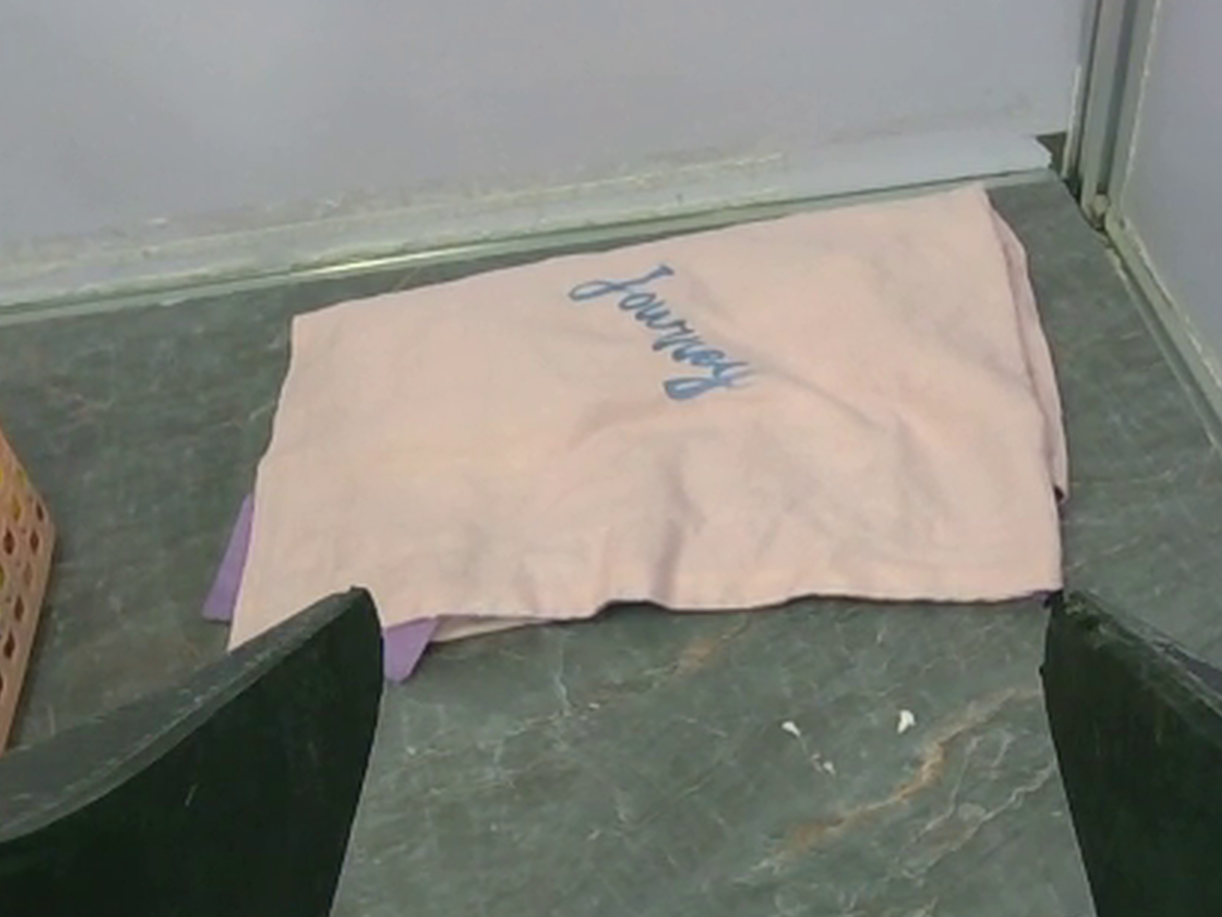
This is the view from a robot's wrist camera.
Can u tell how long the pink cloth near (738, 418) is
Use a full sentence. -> The span of the pink cloth near (738, 418) along its longest direction is 0.414 m.
